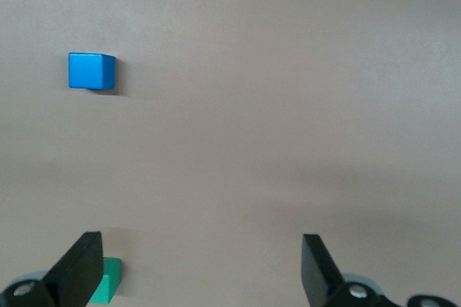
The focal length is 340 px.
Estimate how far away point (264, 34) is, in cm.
51.8
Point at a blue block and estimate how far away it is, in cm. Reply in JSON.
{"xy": [90, 69], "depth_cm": 48.1}
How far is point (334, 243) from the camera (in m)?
0.56
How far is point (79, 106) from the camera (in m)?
0.53
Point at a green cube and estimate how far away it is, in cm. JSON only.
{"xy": [109, 282], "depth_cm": 51.8}
